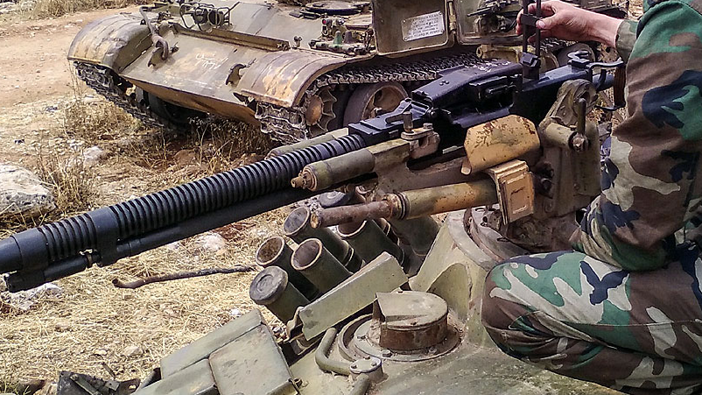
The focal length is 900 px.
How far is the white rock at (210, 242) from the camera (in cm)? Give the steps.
Edges: (196, 242), (227, 242)
Actual size ≈ 21.8 cm
Size in the image = 227 - 196 = 31 px
Distance = focal length · actual size / size in the image = 900 · 21.8 / 31 = 632.9 cm
